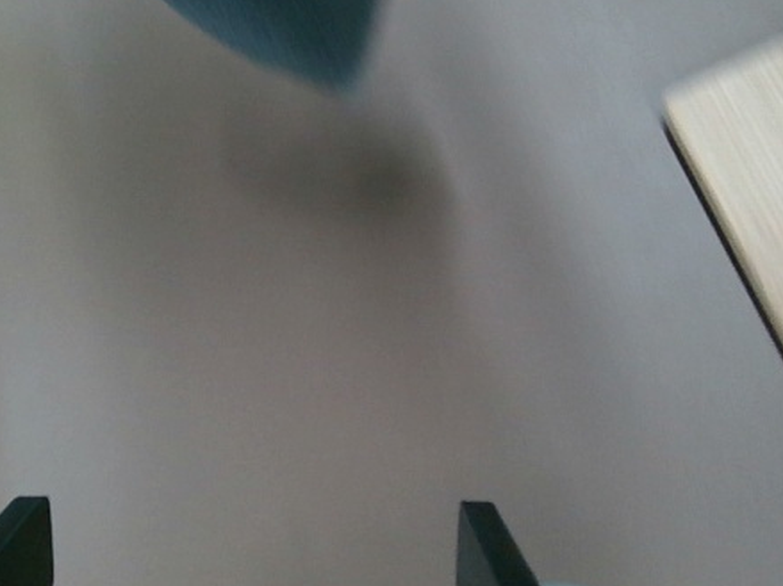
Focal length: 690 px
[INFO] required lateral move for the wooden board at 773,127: right
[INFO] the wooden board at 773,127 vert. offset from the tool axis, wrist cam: up 10.3 centimetres
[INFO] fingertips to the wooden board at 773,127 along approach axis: 15.3 centimetres
